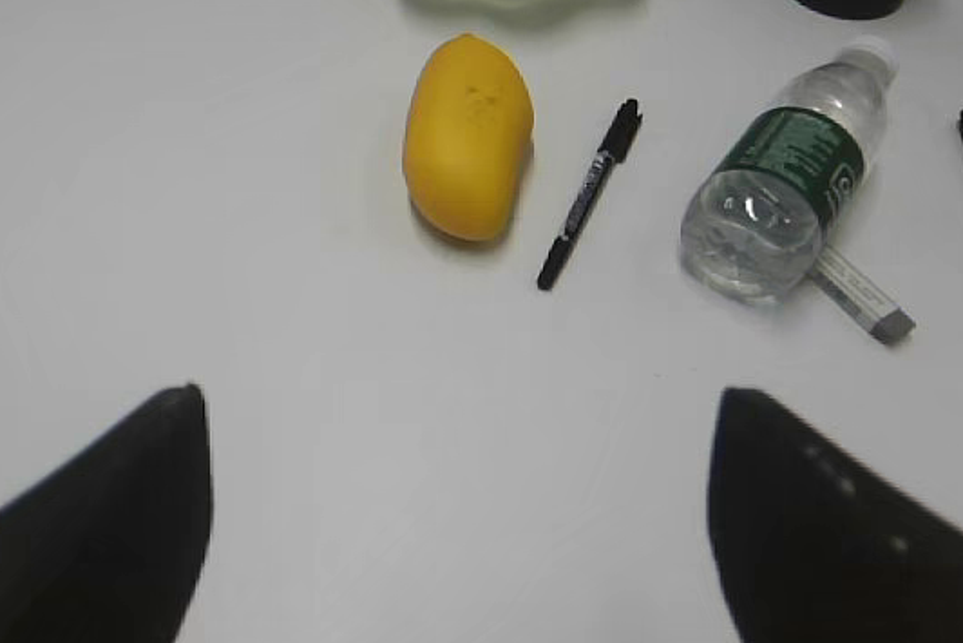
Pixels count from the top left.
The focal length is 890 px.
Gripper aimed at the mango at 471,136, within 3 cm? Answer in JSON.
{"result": false}
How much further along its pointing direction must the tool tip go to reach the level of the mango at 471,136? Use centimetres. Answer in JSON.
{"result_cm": 31.4}
